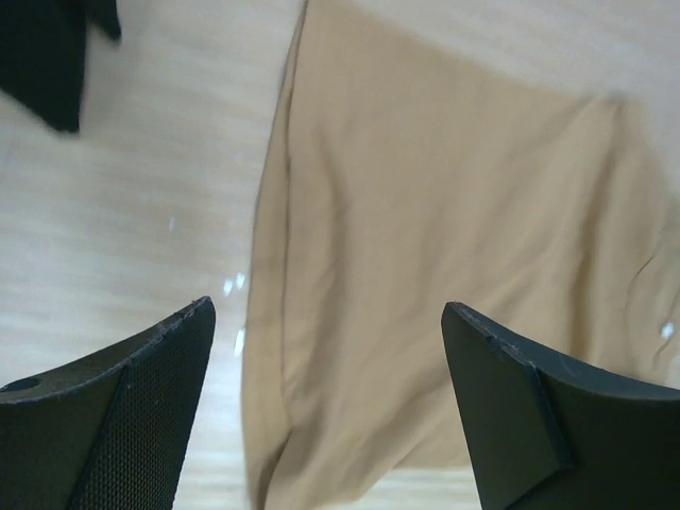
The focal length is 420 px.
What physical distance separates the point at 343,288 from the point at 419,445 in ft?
0.506

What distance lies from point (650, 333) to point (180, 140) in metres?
0.498

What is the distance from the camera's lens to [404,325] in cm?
35.4

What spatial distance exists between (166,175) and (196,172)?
0.021 metres

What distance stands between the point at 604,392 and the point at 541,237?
1.204ft

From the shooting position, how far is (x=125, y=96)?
288mm

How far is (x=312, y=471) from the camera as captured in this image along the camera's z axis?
33.1cm

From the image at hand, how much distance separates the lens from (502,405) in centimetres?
9.8

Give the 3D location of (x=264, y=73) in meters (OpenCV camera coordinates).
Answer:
(-0.059, -0.140, 0.317)

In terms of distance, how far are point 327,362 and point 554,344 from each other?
0.746 ft

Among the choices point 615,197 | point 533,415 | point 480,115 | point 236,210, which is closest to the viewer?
point 533,415

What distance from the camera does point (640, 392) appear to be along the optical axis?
0.208ft

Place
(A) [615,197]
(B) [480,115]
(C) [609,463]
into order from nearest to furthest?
1. (C) [609,463]
2. (B) [480,115]
3. (A) [615,197]

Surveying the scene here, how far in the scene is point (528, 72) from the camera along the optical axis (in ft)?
1.282

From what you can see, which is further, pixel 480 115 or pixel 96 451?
pixel 480 115

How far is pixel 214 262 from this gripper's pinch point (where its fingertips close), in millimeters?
182

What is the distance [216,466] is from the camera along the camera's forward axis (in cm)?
30.8

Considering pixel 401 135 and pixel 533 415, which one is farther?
pixel 401 135

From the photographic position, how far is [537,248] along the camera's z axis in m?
0.395

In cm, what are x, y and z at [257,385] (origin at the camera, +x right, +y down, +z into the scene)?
(-6.4, 9.7, 31.7)

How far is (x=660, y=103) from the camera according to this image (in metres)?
0.443

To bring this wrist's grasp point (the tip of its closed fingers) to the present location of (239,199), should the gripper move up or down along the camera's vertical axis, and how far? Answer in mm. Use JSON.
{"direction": "up", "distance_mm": 62}

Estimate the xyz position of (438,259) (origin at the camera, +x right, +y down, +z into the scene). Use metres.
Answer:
(0.084, 0.002, 0.363)

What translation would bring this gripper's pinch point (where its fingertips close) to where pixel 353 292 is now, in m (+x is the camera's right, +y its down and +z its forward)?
(0.013, 0.010, 0.190)

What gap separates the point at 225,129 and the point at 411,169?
154 mm

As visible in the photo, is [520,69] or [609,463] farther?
[520,69]

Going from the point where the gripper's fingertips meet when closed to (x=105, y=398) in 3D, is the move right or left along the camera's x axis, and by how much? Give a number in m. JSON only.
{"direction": "left", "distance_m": 0.040}
